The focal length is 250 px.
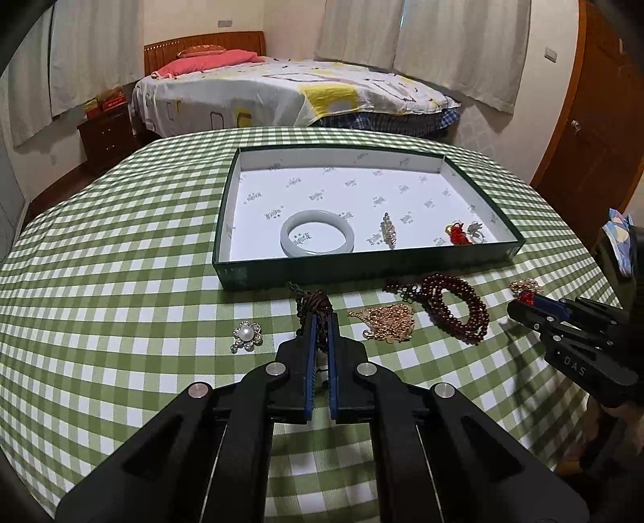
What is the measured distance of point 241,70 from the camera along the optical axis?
3.189ft

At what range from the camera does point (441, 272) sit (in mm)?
222

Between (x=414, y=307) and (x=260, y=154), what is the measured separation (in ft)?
0.881

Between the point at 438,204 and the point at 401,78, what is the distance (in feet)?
5.032

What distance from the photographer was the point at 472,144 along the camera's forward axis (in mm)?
1394

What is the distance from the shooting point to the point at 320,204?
0.274m

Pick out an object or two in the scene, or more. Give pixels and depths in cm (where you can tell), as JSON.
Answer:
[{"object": "red knot charm", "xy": [458, 233], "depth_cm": 25.0}, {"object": "pearl flower brooch", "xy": [247, 335], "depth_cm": 16.0}, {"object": "green checked tablecloth", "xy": [120, 281], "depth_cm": 17.8}, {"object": "white jade bangle", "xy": [316, 238]}, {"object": "green-walled tray", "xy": [363, 262], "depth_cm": 18.9}, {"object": "tassel", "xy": [312, 301], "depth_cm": 13.4}]

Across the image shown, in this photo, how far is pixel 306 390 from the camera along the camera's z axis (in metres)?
0.072

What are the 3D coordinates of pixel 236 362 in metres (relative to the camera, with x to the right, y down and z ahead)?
(-0.058, 0.070, 0.150)

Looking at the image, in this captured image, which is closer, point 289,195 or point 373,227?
point 373,227

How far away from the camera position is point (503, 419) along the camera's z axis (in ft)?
0.404

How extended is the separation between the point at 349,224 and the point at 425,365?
15.7 cm

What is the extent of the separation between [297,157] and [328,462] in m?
0.338

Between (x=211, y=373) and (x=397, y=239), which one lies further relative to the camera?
(x=397, y=239)

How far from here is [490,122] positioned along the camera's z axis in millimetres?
1203

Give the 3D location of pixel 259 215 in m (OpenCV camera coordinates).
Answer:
(-0.066, -0.046, 0.252)

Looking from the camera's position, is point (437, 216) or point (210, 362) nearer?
point (210, 362)

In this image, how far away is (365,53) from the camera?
1.395 meters
